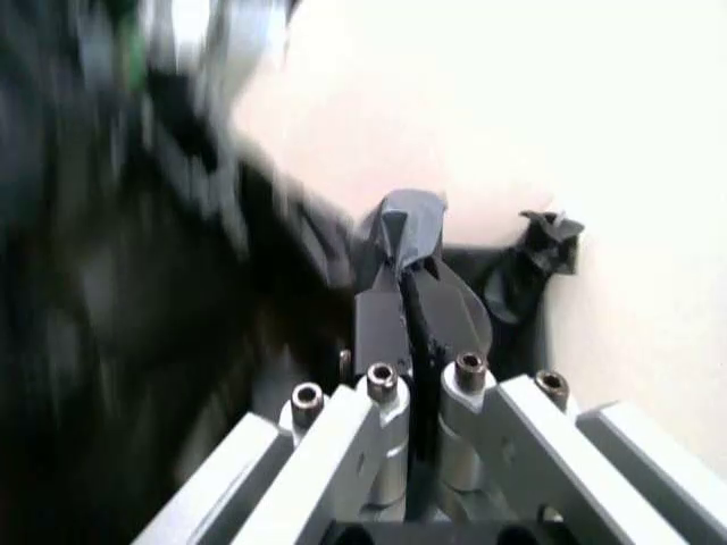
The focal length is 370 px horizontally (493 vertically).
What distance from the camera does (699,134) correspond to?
1.343 feet

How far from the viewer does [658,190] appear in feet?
1.367

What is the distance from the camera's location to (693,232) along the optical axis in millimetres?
394

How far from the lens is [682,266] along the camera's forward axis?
1.287ft

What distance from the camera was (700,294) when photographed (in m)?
0.380

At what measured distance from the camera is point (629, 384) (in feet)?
1.288

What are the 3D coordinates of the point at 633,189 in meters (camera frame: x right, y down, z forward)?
(0.321, -0.075, 0.428)

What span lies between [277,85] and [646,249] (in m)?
0.665

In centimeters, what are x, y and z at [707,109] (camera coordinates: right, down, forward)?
(39.1, -13.9, 41.1)

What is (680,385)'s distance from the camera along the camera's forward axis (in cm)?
37.2

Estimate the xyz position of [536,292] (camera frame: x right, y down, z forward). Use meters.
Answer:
(0.212, 0.016, 0.441)

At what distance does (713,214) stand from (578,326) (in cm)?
15.9

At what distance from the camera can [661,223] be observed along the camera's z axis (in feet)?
1.340

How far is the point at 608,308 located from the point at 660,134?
0.547 feet

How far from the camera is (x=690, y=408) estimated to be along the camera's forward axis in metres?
0.366

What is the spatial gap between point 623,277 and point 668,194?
8.5cm

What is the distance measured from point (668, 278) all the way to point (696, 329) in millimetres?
46

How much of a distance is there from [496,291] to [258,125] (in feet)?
1.798
